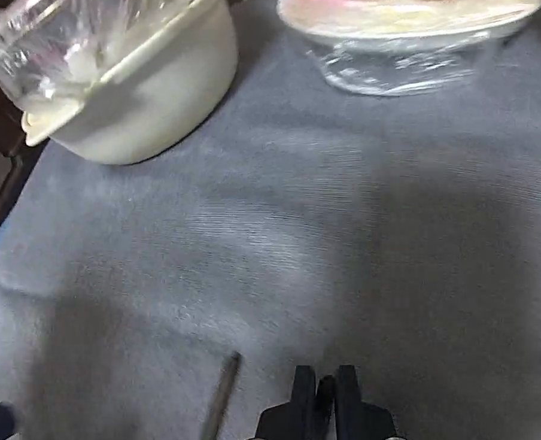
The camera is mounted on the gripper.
Operator: Say how far point (x=130, y=433) is from the grey tabletop at (x=434, y=277). No need to be exact.
Robot: Roughly 6 inches in a straight line.
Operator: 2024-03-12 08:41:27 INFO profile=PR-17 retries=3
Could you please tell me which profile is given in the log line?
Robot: The profile is PR-17.
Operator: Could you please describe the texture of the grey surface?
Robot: It looks like fabric, with faint wrinkles and fine lines across it.
Operator: In this picture, how far from the camera is the grey tabletop at (x=434, y=277)? No need to be exact.
Robot: The camera is 5 inches from the grey tabletop at (x=434, y=277).
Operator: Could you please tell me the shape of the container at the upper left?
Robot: It has a rounded, bowl-like shape.
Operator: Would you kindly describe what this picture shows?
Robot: A grey cloth-like surface is seen from above, with a pale bowl and another pale container wrapped in clear plastic at the top, a thin dark stick near the bottom, and black gripper fingers at the bottom edge.
